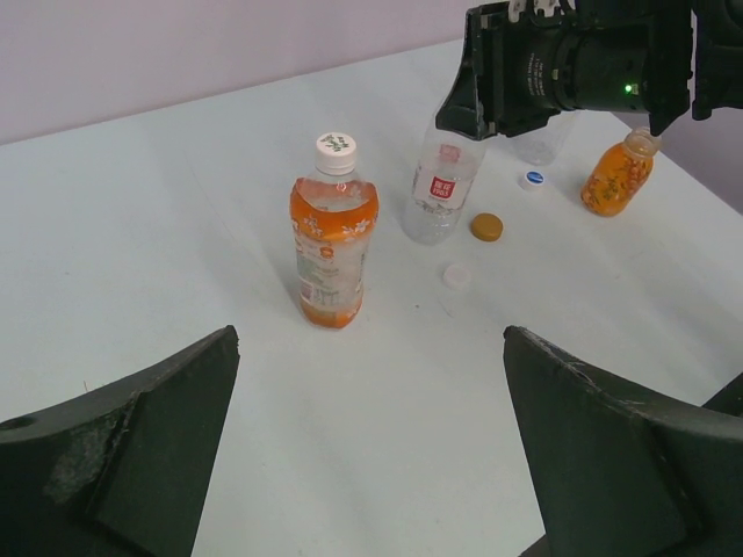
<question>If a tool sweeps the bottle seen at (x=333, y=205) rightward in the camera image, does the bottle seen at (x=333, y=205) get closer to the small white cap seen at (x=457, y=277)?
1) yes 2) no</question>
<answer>1)</answer>
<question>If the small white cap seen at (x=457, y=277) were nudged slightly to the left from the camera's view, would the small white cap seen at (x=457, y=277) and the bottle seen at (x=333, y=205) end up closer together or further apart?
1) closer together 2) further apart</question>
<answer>1)</answer>
